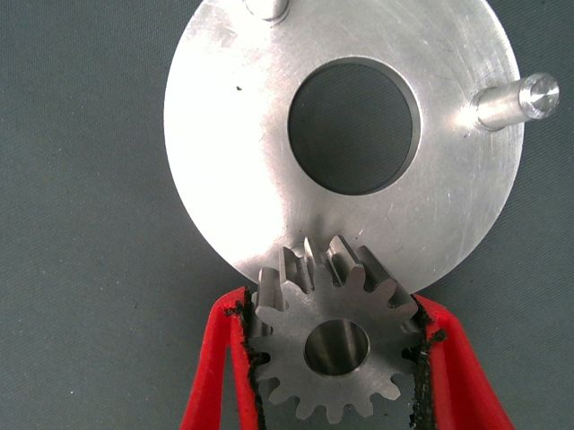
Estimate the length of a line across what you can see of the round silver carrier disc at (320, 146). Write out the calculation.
Physical size ≈ 13.2 cm
Edges: (167, 146), (521, 146)
Size in pixels = 521 − 167 = 354 px
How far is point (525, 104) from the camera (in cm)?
10.6
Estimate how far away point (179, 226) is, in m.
0.13
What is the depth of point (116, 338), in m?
0.13
